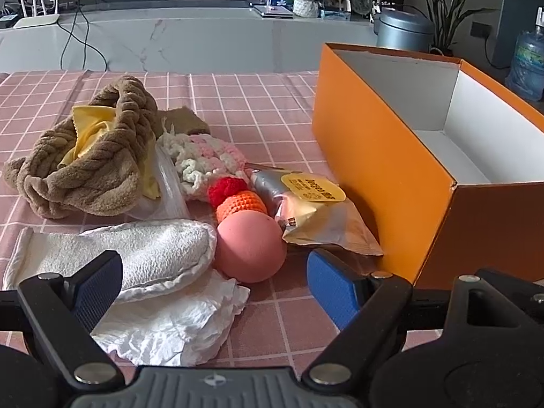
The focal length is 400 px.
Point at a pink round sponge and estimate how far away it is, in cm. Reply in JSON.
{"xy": [252, 250], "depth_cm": 27.0}
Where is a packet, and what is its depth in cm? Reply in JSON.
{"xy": [312, 209], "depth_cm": 29.7}
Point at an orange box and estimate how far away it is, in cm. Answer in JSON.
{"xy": [433, 199], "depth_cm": 22.9}
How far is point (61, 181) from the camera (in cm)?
31.9
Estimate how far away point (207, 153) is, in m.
0.39
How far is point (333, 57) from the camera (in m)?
0.41
